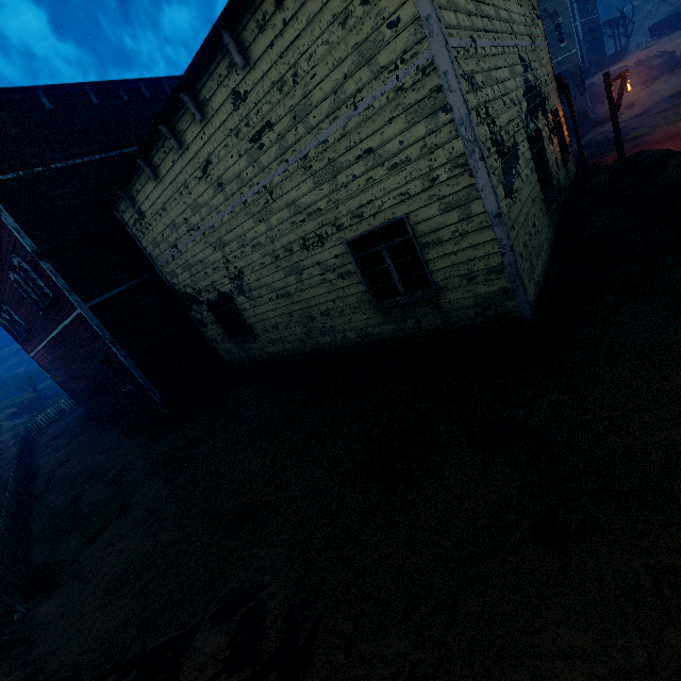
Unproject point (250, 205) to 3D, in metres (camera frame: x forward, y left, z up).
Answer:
(7.35, 1.94, 2.90)

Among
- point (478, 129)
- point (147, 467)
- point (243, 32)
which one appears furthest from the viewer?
point (147, 467)

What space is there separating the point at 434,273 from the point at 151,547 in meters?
7.82

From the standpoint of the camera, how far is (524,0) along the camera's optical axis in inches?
340

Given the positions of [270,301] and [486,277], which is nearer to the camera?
[486,277]

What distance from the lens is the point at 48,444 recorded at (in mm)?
21125

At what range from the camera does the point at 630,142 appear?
51.8 ft

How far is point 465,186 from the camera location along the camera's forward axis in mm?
4918

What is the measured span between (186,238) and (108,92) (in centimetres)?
770

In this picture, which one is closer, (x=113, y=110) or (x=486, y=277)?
(x=486, y=277)

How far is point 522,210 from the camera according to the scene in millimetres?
5941

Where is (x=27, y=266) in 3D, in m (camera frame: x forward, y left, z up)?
(10.91, 10.04, 2.37)

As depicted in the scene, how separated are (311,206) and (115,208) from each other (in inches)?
291

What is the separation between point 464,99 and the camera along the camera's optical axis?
4.37m

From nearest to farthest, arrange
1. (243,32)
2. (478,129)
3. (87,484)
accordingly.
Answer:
1. (478,129)
2. (243,32)
3. (87,484)

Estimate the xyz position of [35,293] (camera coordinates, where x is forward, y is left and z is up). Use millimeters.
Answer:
(12430, 11128, 1729)

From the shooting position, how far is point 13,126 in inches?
394

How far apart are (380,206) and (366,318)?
243 centimetres

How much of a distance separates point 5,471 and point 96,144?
20337mm

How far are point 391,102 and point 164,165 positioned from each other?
590 cm

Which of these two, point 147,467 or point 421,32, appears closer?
point 421,32

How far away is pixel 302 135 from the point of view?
5.78 m

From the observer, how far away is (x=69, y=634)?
5.93m
